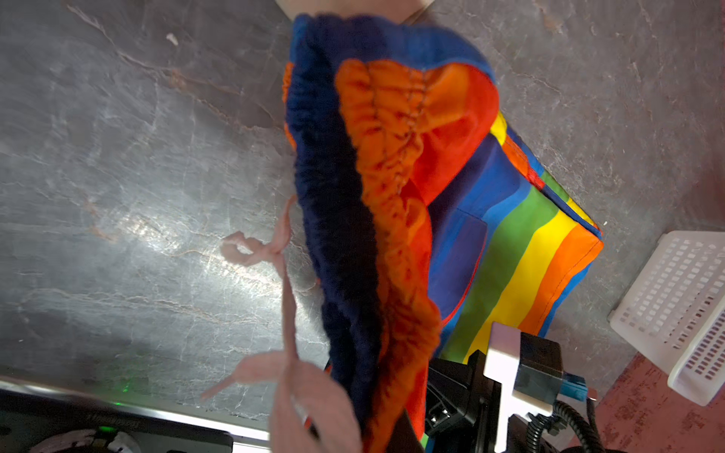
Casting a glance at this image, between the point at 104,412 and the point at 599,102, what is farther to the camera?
the point at 599,102

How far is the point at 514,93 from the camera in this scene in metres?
0.249

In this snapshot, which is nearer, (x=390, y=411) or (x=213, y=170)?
(x=390, y=411)

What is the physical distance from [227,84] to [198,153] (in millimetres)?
46

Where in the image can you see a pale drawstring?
(289, 298)

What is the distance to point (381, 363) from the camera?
8.4cm

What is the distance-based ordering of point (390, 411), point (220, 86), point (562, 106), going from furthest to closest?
point (562, 106) → point (220, 86) → point (390, 411)

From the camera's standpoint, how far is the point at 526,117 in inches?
10.41

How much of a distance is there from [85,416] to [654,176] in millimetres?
720

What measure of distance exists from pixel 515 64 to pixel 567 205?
17.0 centimetres

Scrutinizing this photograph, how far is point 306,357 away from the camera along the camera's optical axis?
24.6 cm

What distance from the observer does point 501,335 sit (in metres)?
0.190

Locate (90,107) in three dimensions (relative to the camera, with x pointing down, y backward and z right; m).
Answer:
(-0.062, -0.143, -0.151)

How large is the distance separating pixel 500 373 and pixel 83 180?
0.964ft

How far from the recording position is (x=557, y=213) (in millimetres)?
284

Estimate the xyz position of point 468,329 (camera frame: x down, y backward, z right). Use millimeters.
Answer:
(112, -291, 124)

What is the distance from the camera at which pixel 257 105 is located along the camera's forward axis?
17.3 centimetres

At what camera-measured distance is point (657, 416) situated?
22.44 inches
